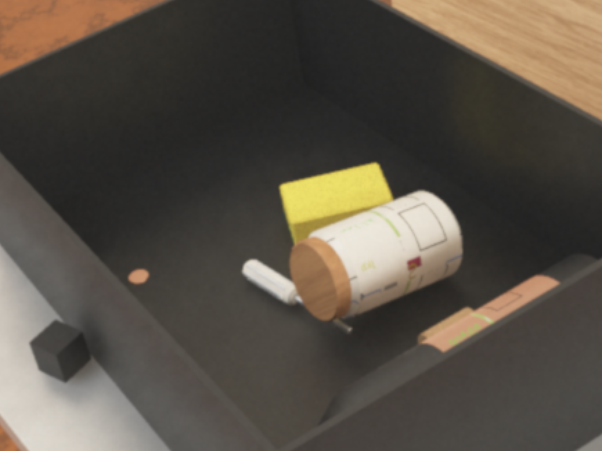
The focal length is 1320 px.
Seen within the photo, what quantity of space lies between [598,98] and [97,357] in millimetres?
683

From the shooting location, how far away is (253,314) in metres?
1.203

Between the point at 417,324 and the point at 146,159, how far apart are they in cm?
40.7

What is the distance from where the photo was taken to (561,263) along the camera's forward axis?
3.533 feet

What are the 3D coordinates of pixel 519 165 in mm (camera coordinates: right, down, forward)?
(195, -54, 1197)

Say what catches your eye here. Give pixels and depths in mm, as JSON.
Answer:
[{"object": "jar", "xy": [375, 256], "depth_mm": 1118}, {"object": "cube", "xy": [60, 350], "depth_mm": 1152}, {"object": "screwdriver", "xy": [278, 287], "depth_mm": 1202}, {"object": "sponge", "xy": [332, 198], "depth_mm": 1263}]

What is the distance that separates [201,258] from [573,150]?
374 millimetres

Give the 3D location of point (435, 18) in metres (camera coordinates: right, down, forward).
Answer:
(0.173, -0.268, 1.719)

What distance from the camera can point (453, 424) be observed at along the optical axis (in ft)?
3.041

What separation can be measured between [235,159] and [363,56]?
6.90 inches

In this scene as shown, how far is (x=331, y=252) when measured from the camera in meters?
1.109

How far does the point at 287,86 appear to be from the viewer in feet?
4.886

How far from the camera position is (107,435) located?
1113mm

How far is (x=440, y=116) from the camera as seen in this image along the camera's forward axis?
1.276 metres

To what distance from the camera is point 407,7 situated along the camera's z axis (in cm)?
175.9
